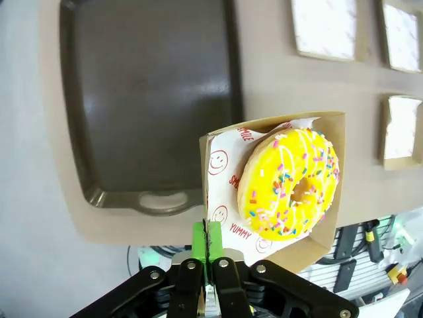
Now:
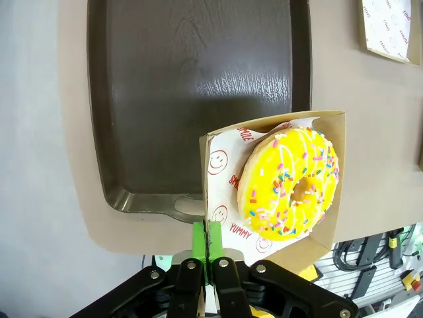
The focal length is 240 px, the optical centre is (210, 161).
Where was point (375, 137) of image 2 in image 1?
hidden
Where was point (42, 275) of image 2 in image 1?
[45, 279]
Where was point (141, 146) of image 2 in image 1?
[110, 153]
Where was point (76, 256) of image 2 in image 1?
[77, 260]
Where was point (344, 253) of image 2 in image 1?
hidden
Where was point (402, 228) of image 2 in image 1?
[376, 221]
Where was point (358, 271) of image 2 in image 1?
[337, 264]
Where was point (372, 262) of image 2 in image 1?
[350, 256]
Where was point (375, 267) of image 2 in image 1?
[354, 261]
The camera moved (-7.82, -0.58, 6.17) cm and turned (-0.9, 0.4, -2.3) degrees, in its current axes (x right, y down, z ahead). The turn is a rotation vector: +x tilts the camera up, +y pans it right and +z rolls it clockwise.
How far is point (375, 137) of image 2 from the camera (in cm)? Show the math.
In image 1: hidden, so can't triangulate
Estimated depth ≈ 32.8 cm
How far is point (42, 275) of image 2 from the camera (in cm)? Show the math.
In image 1: (45, 279)
Lens distortion: too large to triangulate
Estimated depth ≈ 155.3 cm
